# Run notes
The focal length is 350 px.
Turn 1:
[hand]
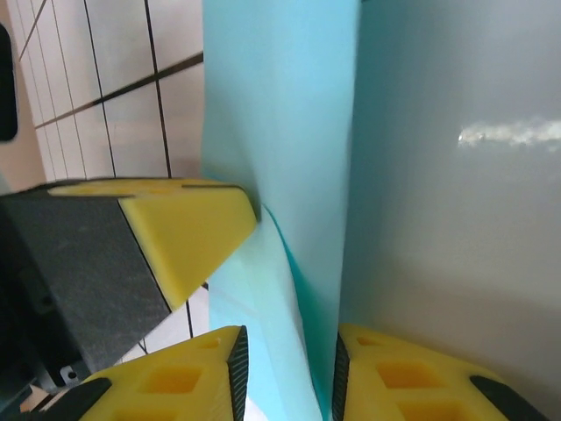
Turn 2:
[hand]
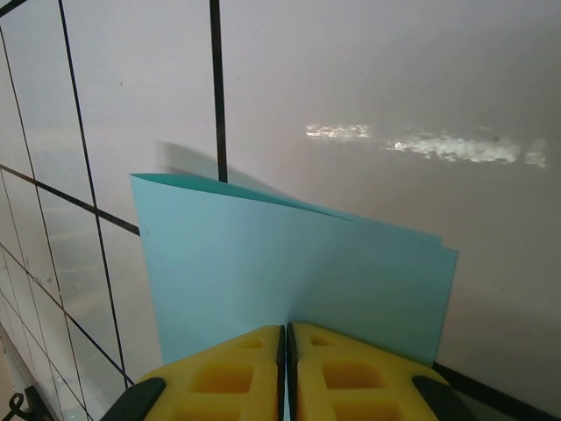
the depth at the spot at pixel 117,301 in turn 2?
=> 18.0 centimetres
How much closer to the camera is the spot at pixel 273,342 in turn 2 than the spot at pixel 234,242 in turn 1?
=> 3.3 centimetres
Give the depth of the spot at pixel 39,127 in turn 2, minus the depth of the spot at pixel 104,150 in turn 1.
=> -6.2 centimetres
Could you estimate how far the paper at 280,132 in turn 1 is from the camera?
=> 10.4 centimetres
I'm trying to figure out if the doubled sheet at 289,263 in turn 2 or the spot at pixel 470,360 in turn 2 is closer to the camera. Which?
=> the spot at pixel 470,360 in turn 2
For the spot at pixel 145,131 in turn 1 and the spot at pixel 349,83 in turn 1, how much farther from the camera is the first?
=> 10.9 centimetres
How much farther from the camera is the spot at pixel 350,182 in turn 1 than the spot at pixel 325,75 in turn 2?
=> 2.0 centimetres
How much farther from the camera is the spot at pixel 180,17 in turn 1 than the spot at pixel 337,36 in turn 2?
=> 7.2 centimetres
